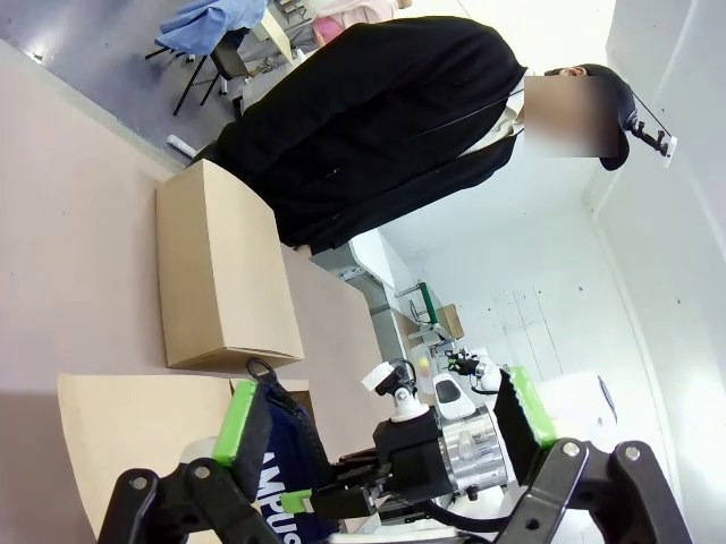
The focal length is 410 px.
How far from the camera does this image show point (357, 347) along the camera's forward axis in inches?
42.89

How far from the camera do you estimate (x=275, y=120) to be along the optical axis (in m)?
0.644

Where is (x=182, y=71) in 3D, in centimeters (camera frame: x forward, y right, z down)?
(211.9, -109.6, -125.1)

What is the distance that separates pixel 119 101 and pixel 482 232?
329.3 cm

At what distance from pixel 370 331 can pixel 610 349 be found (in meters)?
2.820

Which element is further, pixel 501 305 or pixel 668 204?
pixel 501 305

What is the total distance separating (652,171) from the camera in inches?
96.43

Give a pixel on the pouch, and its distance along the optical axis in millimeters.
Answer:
[288,438], 412 millimeters

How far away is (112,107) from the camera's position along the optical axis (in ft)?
4.864

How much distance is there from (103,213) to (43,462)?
0.275 metres

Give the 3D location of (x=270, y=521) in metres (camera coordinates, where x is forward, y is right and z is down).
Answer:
(0.395, -0.103, 0.271)

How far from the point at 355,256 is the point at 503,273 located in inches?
100.18

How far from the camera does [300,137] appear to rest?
0.676 m

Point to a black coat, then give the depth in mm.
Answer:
(374, 113), 689 mm

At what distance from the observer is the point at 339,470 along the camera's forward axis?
16.06 inches

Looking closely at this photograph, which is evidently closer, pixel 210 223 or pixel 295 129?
pixel 210 223

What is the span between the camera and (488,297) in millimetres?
3651

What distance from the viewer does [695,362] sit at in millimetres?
2273

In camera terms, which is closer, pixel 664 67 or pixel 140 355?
pixel 140 355
